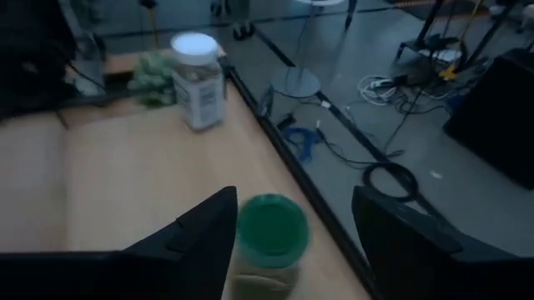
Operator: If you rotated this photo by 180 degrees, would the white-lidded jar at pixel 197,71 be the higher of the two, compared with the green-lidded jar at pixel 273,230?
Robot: No.
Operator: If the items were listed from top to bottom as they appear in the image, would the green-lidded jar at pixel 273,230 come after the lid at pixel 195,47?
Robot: Yes.
